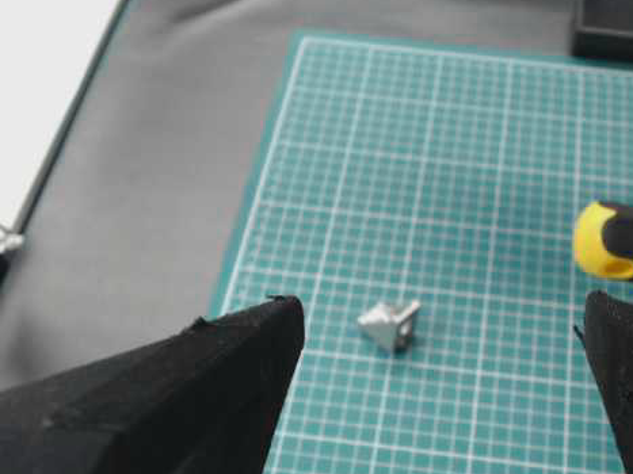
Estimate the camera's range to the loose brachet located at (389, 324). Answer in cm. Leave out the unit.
45.7
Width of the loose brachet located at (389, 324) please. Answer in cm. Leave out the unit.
3.0
